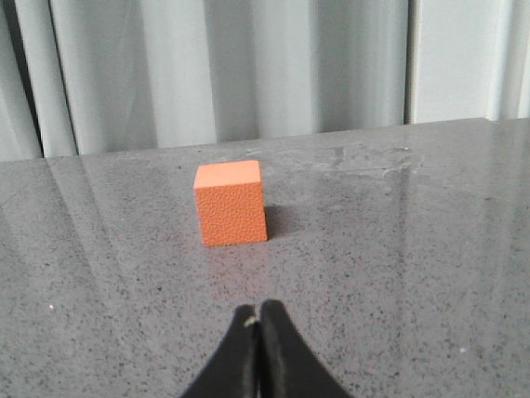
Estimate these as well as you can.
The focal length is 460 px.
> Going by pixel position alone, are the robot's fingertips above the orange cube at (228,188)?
No.
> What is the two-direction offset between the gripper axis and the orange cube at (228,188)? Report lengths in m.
It's 0.030m to the left and 0.049m down.
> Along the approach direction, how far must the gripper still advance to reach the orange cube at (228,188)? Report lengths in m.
Approx. 0.280m.
